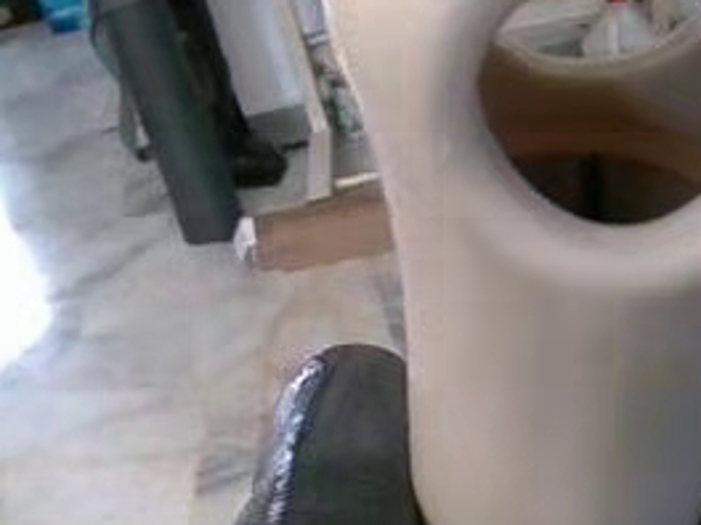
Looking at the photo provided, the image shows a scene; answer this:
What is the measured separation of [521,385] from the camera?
0.205ft

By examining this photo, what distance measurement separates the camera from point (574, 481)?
0.214 feet

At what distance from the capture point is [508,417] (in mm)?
64

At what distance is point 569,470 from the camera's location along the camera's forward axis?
0.212 feet

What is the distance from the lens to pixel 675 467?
0.067 metres

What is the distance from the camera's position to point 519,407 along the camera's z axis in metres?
0.063
